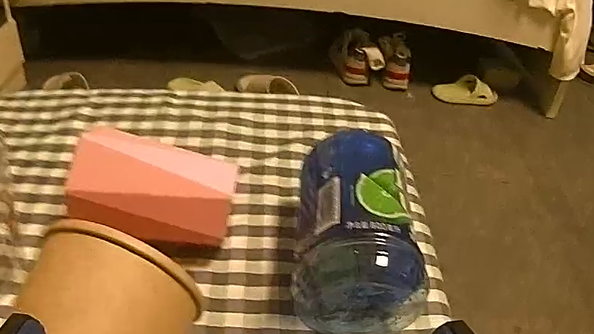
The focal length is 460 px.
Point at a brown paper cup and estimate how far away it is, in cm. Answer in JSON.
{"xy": [113, 304], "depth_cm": 17.1}
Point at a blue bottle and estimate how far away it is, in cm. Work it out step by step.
Position in the image: (361, 284)
Endpoints: (296, 249), (409, 224)
Size in pixels = sqrt((409 - 296)^2 + (249 - 224)^2) = 116 px
True size: about 5.9 cm
Depth = focal length * true size / size in pixels = 460 * 5.9 / 116 = 23.4 cm
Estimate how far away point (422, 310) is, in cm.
25.4
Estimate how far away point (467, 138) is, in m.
1.233
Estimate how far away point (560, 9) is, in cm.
106.7
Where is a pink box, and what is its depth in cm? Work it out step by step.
Position in the image: (138, 187)
Endpoints: (71, 167), (228, 213)
Size in pixels = sqrt((228 - 71)^2 + (213 - 167)^2) = 164 px
True size: about 9.4 cm
Depth = focal length * true size / size in pixels = 460 * 9.4 / 164 = 26.4 cm
